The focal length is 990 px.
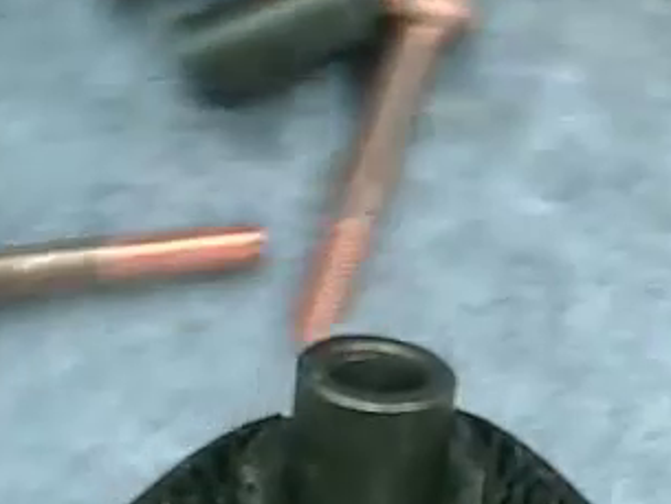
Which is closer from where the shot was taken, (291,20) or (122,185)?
(291,20)

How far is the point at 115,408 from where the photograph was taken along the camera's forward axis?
209mm

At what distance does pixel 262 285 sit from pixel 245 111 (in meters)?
0.034

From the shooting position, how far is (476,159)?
0.188 meters

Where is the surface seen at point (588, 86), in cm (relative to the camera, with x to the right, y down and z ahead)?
(4.7, -3.1, 18.3)

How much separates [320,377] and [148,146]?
10.3 cm

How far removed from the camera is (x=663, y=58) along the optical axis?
18.0cm

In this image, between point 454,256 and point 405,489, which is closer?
point 405,489

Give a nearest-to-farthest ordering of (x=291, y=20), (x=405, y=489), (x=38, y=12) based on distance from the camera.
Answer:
(x=405, y=489) → (x=291, y=20) → (x=38, y=12)

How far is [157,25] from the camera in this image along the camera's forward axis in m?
0.193

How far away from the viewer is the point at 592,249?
0.188 m

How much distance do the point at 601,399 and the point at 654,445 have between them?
14 millimetres

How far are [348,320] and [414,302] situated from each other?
1.4 cm

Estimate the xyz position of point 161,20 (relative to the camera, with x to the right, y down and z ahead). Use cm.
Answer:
(-3.3, -4.4, 19.3)

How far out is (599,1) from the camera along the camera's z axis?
0.591ft

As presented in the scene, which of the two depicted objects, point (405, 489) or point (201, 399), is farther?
point (201, 399)

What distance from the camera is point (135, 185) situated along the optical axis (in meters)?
0.200

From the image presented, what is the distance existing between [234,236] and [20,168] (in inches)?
1.80

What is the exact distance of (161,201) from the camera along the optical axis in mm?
199

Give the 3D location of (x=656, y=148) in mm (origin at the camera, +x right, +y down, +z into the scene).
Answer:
(61, -20, 183)

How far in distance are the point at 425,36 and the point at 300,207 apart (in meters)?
0.043

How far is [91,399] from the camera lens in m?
0.209

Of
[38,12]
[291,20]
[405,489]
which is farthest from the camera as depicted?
[38,12]
